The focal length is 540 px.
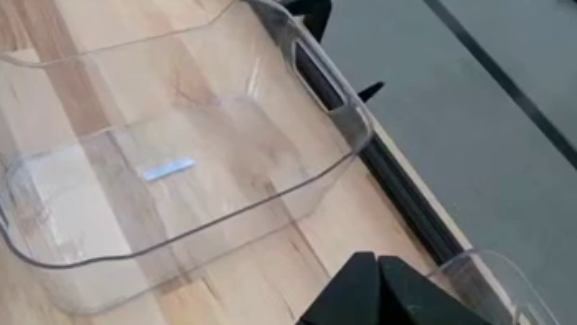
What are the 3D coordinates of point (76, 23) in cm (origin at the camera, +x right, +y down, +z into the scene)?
(-20.8, -13.6, 55.0)

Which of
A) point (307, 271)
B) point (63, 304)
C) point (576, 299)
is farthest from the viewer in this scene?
point (576, 299)

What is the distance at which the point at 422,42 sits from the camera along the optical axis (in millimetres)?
2197

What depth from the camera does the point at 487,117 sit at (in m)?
1.997

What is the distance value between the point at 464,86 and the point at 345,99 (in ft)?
5.555

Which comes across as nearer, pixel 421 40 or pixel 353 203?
pixel 353 203

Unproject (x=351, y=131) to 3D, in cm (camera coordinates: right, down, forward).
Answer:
(6.3, -3.0, 52.7)

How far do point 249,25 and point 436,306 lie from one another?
0.550 meters

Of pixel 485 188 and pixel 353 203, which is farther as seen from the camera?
pixel 485 188

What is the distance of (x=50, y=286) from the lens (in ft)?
1.270

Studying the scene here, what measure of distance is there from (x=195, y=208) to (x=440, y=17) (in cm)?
213.8

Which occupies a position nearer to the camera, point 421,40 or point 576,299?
point 576,299

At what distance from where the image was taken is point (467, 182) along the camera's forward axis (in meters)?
1.780

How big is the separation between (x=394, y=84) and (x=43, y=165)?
1.691 m

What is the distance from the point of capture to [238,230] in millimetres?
438

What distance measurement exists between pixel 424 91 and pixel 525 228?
2.067ft

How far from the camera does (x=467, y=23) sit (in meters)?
2.358

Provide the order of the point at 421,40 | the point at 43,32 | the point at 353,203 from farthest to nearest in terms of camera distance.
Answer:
the point at 421,40
the point at 43,32
the point at 353,203

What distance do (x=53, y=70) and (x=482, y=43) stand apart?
6.940 ft

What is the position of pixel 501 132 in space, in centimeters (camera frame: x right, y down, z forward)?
(80.6, -11.2, 197.0)

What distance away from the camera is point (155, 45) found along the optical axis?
550 millimetres

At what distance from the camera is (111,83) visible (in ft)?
1.678

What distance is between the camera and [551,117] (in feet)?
6.835
